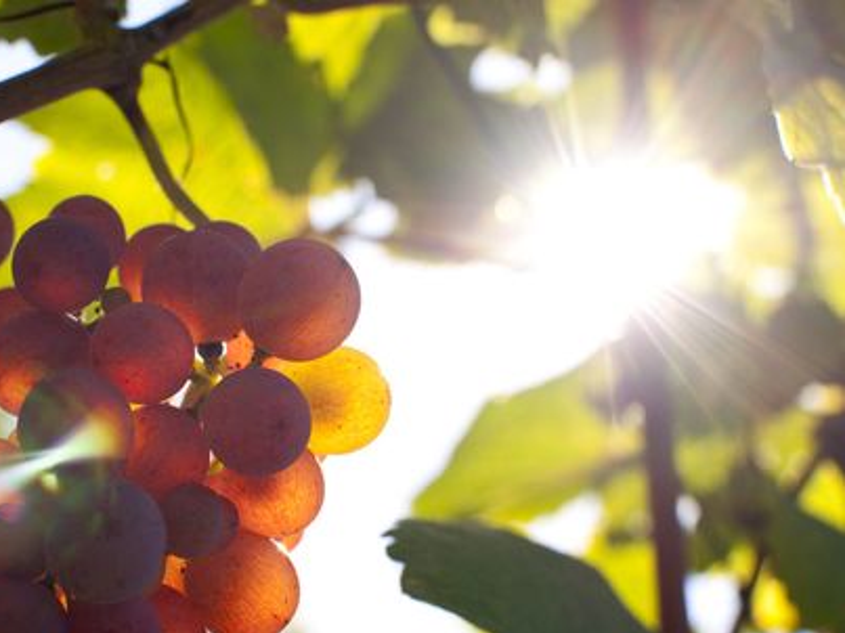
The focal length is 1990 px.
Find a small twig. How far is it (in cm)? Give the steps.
Location: (156, 154)
Opposite edges: (116, 86), (198, 225)
Apparent span = sqrt((198 - 116)**2 + (225 - 86)**2) = 161 px
True span ~ 2.3 cm
Distance = focal length * true span / apparent span = 1990 * 2.3 / 161 = 28.4 cm
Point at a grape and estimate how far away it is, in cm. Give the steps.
Location: (107, 548)
Opposite edges: (61, 585), (156, 508)
Apparent span = sqrt((156 - 61)**2 + (585 - 508)**2) = 122 px
True span ~ 1.4 cm
Distance = focal length * true span / apparent span = 1990 * 1.4 / 122 = 22.8 cm
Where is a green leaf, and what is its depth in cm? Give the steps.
Location: (529, 451)
Opposite edges: (418, 514), (598, 411)
Apparent span = sqrt((598 - 418)**2 + (514 - 411)**2) = 207 px
True span ~ 5.0 cm
Distance = focal length * true span / apparent span = 1990 * 5.0 / 207 = 48.1 cm
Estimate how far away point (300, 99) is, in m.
0.427
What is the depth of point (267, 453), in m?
0.245
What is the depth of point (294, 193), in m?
0.438
